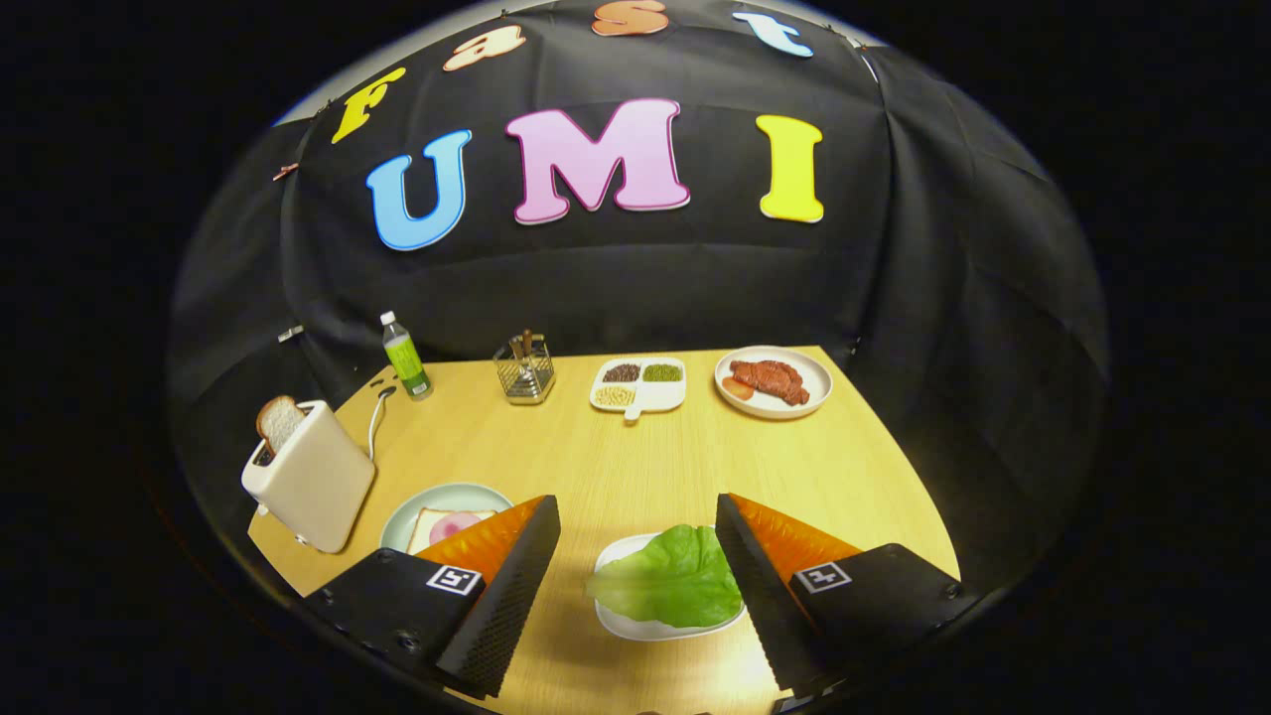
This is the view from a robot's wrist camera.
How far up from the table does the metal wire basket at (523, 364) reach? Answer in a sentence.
I'd say 0.142 m.

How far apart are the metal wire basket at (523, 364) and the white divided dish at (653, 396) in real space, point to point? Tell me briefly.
Straight line: 0.224 m.

